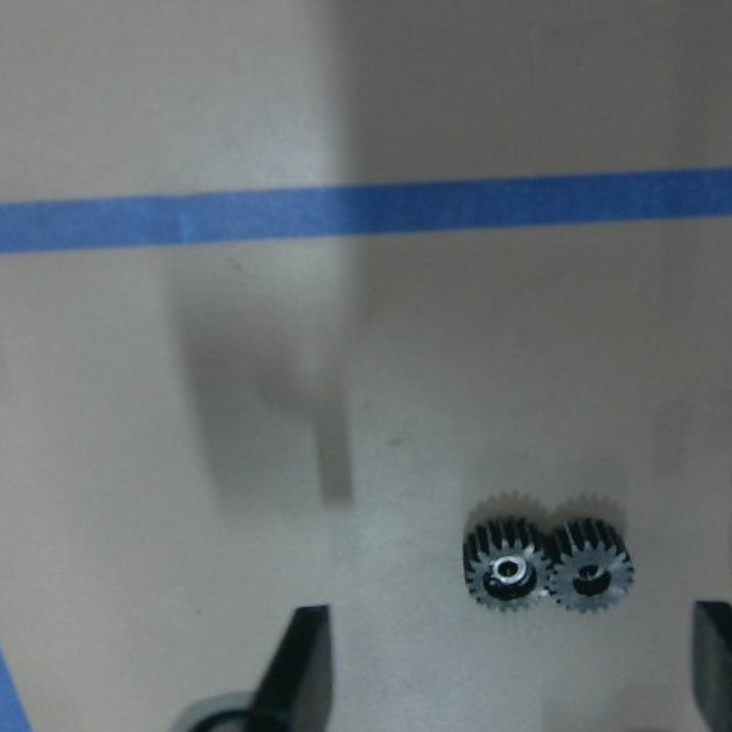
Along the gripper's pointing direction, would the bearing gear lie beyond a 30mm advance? No
